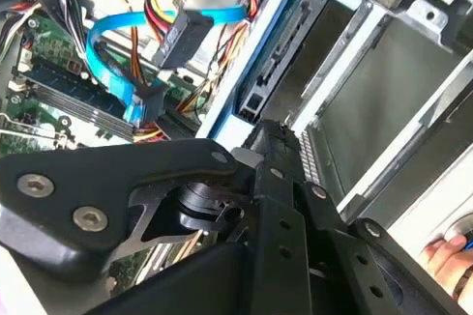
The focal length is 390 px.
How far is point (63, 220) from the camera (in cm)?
6.8
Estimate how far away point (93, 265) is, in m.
0.067
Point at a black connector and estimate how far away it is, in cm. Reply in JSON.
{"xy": [192, 26], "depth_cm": 13.4}
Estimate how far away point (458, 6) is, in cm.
14.6
